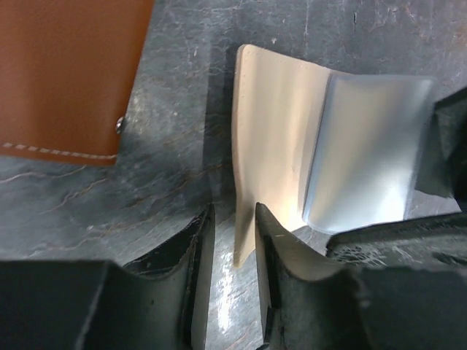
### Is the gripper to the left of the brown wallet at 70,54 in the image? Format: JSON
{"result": false}

